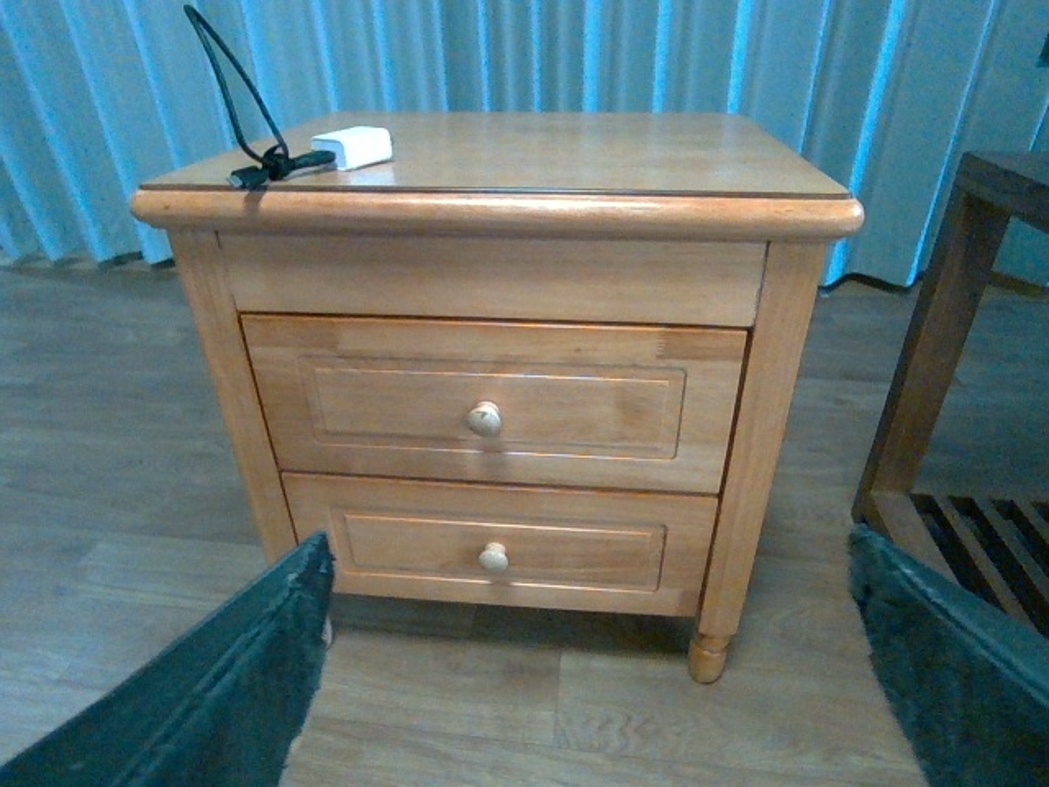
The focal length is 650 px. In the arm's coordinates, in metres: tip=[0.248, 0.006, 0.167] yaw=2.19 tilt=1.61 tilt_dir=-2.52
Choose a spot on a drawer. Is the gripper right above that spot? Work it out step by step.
Drawer: pixel (602, 405)
Spot straight below the gripper: below the image
Error right in the image ≈ 0.043 m
Error up in the image ≈ 0.358 m
Image right, in the arm's axes = (cos(yaw), sin(yaw)) = (cos(2.19), sin(2.19)) = (-0.580, 0.814)
Image up, in the arm's axes = (-sin(yaw), cos(yaw)) = (-0.814, -0.580)
Move = error right × image right + error up × image up = 0.043 × (-0.580, 0.814) + 0.358 × (-0.814, -0.580) = (-0.316, -0.173) m
Target = tip + move = (0.248, 0.006) + (-0.316, -0.173) = (-0.068, -0.167) m
Distance to move = √((-0.316)² + (-0.173)²) = 0.360 m
Lined up (within 0.02 m)? 0.360 ≥ 0.02, so no
